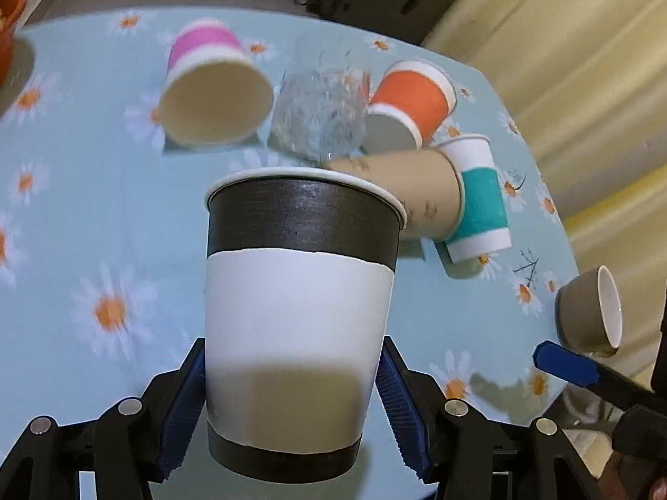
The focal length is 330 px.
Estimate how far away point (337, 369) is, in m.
0.087
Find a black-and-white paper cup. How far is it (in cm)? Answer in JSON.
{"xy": [301, 253], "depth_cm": 8.5}
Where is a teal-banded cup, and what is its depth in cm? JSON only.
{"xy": [483, 232], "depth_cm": 21.3}
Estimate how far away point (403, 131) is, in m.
0.223
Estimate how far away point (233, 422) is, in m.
0.086
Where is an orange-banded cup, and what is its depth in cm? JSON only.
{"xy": [413, 101], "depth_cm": 22.6}
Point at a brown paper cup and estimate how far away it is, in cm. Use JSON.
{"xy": [424, 181], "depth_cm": 18.8}
